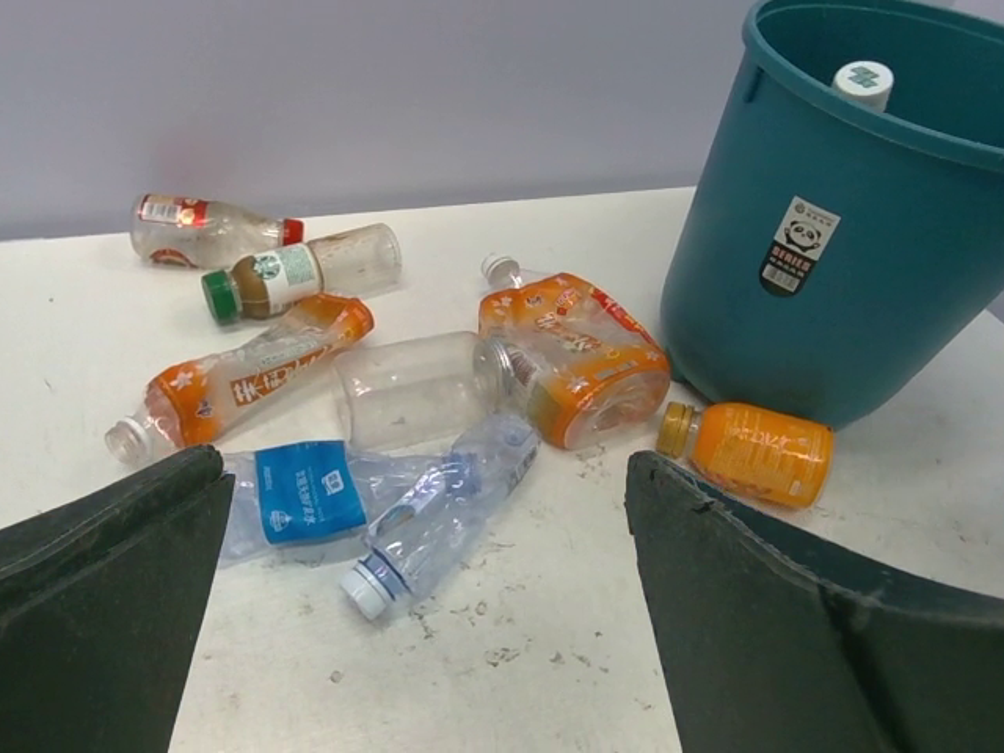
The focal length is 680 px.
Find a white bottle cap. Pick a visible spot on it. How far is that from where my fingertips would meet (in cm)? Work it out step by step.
Where the fingertips would meet: pixel (423, 462), depth ≈ 14.9 cm
White bottle cap: pixel (860, 82), depth ≈ 37.9 cm
Ahead = object depth − fingertip depth = 37.9 − 14.9 = 23.0 cm
Right of the fingertips ≈ 23.9 cm
Down from the fingertips ≈ -18.8 cm
Straight-line distance = √(ahead² + right² + down²) = √(23.0² + 23.9² + (-18.8)²) = 38.1 cm
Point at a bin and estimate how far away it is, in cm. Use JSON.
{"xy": [866, 265], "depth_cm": 40.9}
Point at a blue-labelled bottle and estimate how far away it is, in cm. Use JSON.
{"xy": [305, 490], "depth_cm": 44.2}
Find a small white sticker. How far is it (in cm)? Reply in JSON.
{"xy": [800, 242], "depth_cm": 42.4}
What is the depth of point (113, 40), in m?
0.534
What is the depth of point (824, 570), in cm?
8.1
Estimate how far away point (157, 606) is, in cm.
11.3
